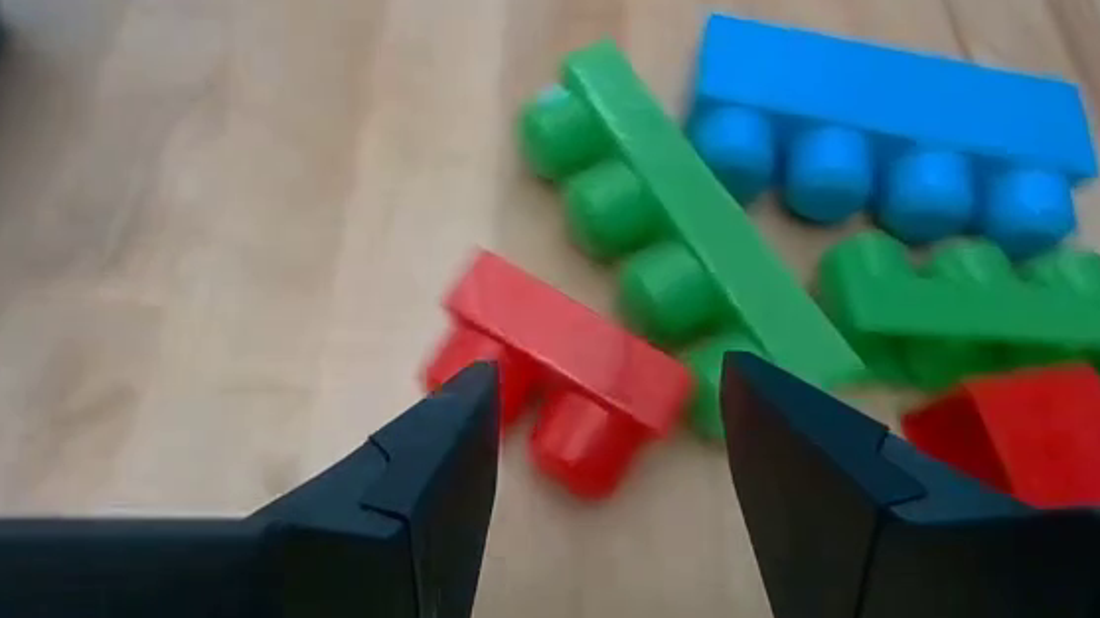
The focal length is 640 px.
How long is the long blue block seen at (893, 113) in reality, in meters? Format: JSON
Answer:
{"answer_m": 0.124}
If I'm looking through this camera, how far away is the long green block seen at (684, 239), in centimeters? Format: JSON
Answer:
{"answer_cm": 17.1}
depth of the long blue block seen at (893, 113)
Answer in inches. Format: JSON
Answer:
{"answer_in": 7.8}
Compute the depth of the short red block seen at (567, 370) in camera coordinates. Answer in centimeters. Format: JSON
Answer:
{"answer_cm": 14.9}
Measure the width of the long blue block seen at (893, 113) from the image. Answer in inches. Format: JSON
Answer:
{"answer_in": 2.2}
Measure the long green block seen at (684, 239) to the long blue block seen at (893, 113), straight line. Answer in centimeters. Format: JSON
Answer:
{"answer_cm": 8.8}
